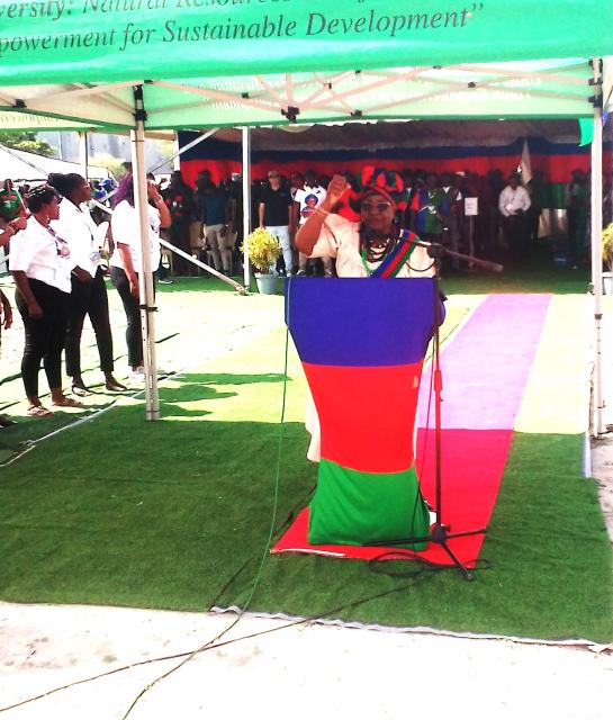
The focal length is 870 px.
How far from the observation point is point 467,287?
14.6 meters

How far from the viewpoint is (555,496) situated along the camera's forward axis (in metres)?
4.84

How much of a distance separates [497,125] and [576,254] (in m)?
2.98

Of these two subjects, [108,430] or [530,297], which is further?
[530,297]

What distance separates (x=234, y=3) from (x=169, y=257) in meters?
14.1

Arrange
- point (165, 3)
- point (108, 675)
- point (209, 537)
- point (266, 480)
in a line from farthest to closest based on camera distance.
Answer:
point (266, 480)
point (209, 537)
point (165, 3)
point (108, 675)

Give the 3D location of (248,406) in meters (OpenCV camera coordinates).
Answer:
(-0.48, 0.39, 7.21)

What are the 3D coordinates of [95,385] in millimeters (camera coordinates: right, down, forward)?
(-2000, 239, 8242)

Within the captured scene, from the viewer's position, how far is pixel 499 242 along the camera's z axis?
18125 millimetres

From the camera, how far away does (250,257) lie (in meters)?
14.5

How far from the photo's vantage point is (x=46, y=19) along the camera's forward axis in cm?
390

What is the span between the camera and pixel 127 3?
12.5 feet

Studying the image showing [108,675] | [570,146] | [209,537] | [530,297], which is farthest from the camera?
[570,146]

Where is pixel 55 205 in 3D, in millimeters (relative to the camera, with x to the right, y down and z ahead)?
(-1930, -1190, 6703)

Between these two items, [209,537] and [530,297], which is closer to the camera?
[209,537]

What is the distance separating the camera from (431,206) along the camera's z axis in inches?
621

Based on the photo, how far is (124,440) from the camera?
6293 mm

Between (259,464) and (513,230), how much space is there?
13308mm

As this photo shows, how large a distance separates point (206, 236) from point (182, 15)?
13.7 metres

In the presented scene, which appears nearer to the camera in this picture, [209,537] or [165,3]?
[165,3]

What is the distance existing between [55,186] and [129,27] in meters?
3.51

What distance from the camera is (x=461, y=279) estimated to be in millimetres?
15727

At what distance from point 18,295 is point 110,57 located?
3.33 metres
